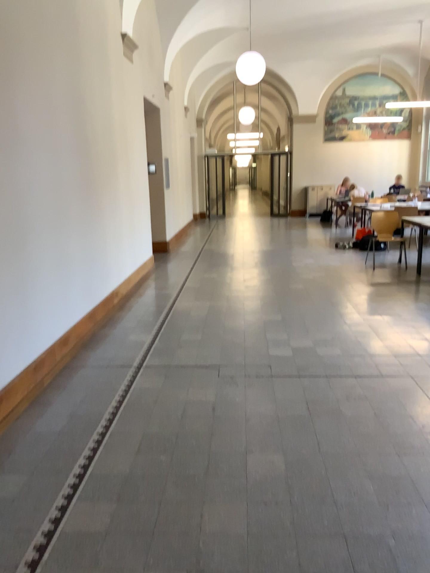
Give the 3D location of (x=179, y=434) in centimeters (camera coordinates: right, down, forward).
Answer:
(-20, 90, 281)

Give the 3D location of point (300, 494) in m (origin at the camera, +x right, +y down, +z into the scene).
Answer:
(0.40, 1.01, 2.25)

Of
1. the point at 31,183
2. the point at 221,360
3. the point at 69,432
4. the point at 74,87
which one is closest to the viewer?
the point at 69,432

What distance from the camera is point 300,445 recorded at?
8.71ft

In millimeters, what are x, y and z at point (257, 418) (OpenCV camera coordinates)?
(268, 854, 2961)

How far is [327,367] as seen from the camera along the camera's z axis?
3.71 m

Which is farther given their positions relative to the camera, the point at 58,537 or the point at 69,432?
the point at 69,432

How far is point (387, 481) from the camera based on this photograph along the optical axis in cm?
233

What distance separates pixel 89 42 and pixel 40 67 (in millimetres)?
1379

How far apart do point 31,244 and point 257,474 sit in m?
2.16

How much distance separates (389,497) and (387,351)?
1930 mm

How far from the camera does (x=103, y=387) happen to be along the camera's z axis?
11.4ft

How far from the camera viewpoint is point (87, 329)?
180 inches

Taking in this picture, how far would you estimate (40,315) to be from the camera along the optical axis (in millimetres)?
3508

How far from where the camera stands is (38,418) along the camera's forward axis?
120 inches

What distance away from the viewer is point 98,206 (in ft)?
16.3

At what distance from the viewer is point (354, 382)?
342 centimetres

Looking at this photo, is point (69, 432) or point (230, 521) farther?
point (69, 432)

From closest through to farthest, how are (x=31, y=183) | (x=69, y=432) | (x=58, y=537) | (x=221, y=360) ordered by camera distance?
1. (x=58, y=537)
2. (x=69, y=432)
3. (x=31, y=183)
4. (x=221, y=360)

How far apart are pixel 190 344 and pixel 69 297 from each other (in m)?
1.13

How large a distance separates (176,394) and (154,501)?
1128mm

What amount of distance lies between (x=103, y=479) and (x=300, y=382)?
1.59m
